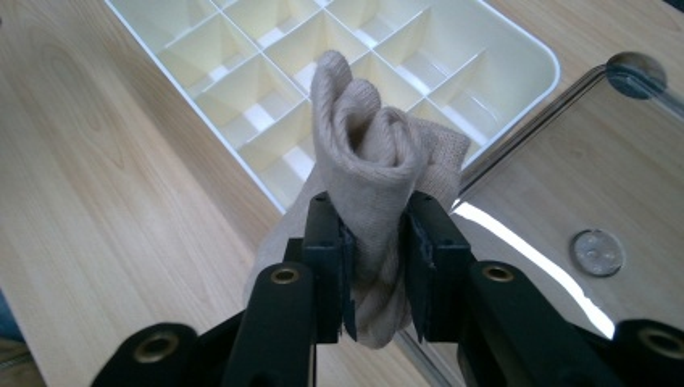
1. checking depth order, the point at (x=510, y=294) or the point at (x=367, y=287) nearer the camera?
The point at (x=510, y=294).
2. checking depth order, the point at (x=496, y=20) or the point at (x=266, y=279) nearer the camera?
The point at (x=266, y=279).
3. checking depth order, the point at (x=389, y=231) or the point at (x=649, y=42) nearer the camera?
The point at (x=389, y=231).
